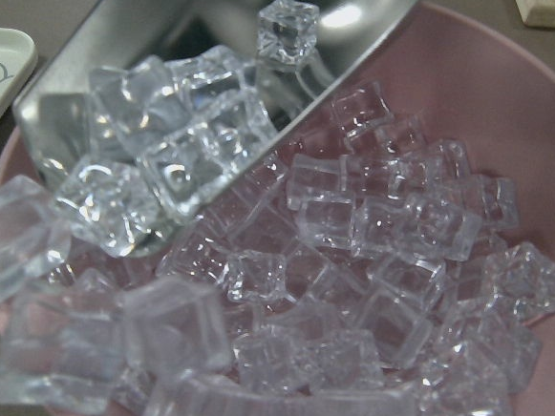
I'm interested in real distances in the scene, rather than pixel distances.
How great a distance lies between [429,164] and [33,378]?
176 millimetres

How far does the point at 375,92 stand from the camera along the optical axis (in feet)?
0.749

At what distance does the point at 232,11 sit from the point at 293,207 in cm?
9.0

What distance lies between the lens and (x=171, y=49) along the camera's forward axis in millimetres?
151

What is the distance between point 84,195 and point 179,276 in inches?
2.66

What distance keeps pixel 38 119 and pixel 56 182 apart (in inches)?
0.90

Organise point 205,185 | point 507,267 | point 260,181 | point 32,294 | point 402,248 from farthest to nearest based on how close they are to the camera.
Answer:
point 260,181
point 402,248
point 507,267
point 205,185
point 32,294

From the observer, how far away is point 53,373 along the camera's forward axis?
0.329 ft

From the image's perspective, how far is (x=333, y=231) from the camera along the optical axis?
0.202 metres

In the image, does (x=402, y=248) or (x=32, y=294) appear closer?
(x=32, y=294)

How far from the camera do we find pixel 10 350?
100 millimetres

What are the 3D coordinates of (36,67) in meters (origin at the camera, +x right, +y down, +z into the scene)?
(-0.174, -0.102, 0.324)

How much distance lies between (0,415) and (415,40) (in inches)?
9.93

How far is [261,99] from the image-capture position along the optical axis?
13.7 centimetres

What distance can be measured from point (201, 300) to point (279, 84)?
7.3 cm

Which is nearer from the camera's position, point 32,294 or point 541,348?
point 32,294

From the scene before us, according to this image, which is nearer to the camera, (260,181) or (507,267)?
(507,267)

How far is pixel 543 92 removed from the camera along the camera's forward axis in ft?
0.602

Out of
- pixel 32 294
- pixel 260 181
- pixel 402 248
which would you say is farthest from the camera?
pixel 260 181

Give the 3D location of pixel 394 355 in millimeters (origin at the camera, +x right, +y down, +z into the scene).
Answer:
(45, 57, 171)

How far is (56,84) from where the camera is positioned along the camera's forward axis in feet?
0.492

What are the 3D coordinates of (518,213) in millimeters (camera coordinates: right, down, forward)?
(105, 2, 193)

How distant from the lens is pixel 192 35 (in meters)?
0.152
